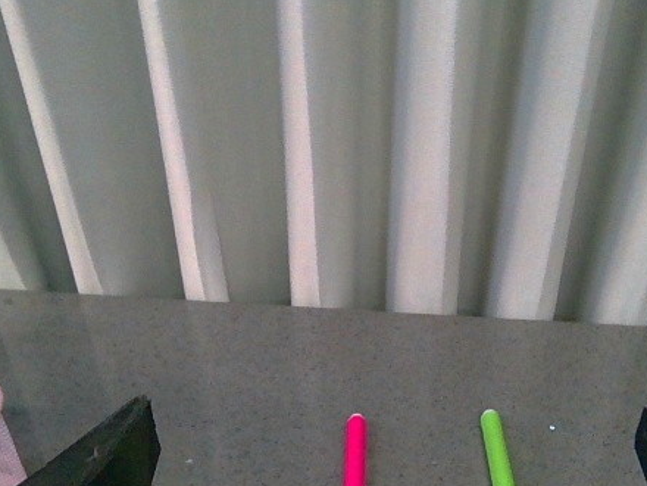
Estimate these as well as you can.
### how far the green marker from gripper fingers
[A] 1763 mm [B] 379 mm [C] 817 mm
B

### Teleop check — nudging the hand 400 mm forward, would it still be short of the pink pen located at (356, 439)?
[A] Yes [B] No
B

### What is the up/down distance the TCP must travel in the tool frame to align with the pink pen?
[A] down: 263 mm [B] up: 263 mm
A

